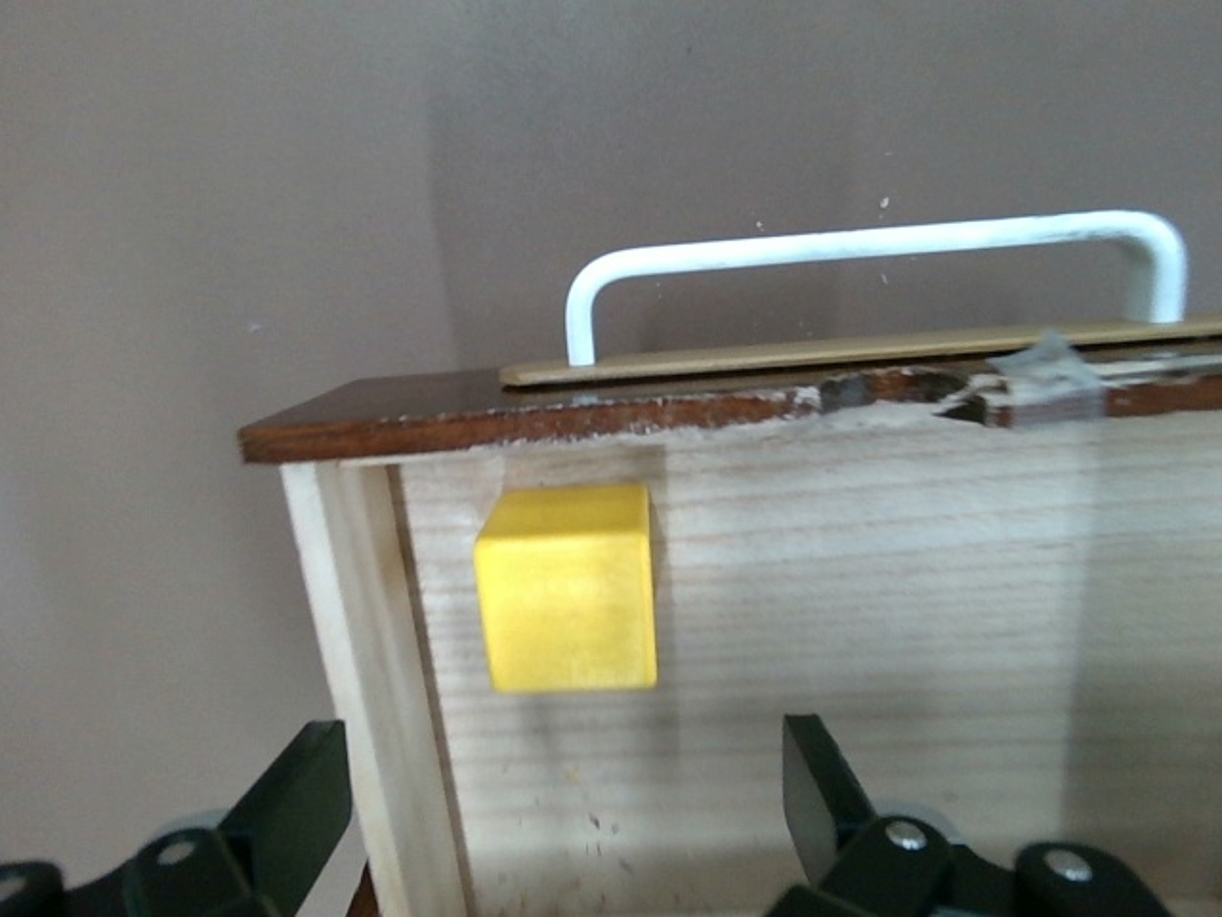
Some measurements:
Question: camera frame is x right, y down, z forward. where is the white bar handle, in cm?
Answer: [12.9, -5.2, 17.6]

